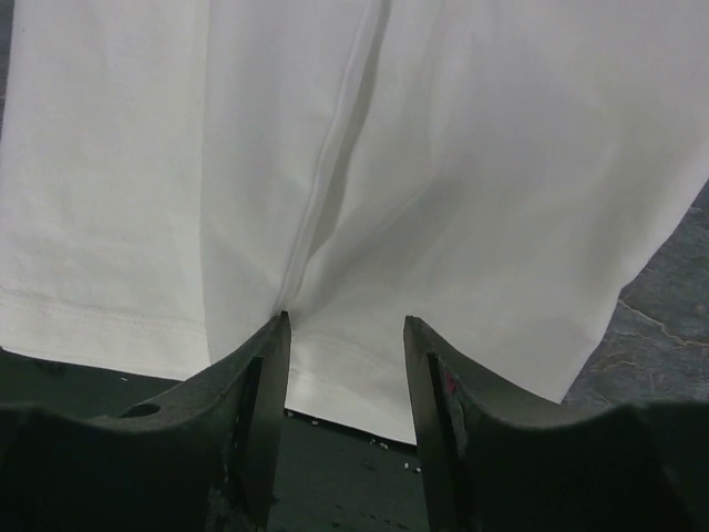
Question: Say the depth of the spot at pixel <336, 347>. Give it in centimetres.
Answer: about 18.2 cm

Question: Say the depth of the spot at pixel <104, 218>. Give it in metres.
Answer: about 0.174 m

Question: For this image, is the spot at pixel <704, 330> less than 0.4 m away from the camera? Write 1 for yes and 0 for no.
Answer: 1

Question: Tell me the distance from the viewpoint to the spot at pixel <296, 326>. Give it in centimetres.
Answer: about 18.0 cm

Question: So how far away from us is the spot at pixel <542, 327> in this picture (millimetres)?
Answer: about 176 mm

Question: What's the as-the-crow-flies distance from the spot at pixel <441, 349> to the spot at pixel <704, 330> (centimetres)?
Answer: about 13.5 cm

